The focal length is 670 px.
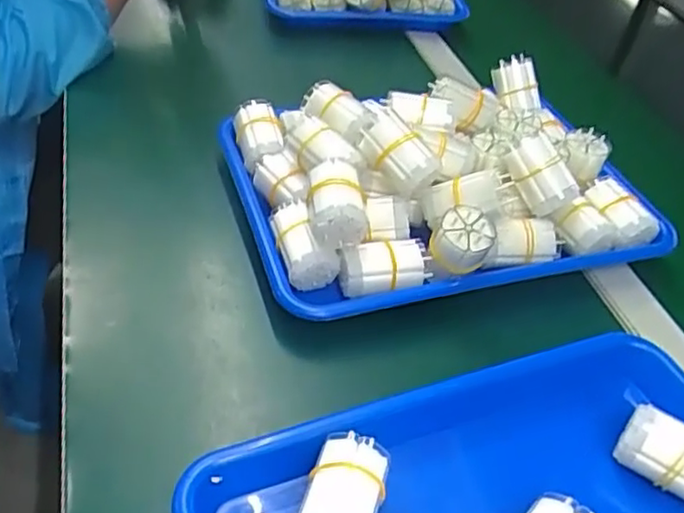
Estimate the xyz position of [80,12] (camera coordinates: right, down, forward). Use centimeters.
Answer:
(-26.8, -25.0, 66.5)

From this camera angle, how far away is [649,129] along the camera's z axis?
1.798 m

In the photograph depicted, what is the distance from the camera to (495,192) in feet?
1.584

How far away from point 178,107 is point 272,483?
49.1cm

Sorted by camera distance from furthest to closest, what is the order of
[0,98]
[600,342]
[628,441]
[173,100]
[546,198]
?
1. [173,100]
2. [0,98]
3. [546,198]
4. [600,342]
5. [628,441]

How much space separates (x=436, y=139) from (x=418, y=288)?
13.3 cm

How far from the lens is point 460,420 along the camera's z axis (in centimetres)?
41.9

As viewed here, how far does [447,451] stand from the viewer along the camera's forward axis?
41.3cm

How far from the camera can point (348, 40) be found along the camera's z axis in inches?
31.71

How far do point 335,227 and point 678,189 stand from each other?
5.607ft

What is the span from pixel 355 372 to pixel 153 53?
542mm

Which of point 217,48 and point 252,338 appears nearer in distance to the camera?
point 252,338

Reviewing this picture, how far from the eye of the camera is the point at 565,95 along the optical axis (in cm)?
157.5

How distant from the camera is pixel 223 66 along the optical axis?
82.8 cm

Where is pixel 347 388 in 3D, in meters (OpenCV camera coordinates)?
(0.003, 0.092, 0.466)

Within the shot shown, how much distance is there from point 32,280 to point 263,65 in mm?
483

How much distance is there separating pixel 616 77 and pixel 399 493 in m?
1.564

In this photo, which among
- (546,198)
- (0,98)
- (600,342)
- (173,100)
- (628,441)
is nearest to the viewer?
(628,441)

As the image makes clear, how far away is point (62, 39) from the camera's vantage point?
2.198ft

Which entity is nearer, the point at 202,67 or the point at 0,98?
the point at 0,98

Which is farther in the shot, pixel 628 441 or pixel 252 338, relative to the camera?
pixel 252 338

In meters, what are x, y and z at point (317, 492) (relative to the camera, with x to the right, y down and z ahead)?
(-0.013, 0.121, 0.344)

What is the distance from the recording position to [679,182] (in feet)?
6.162
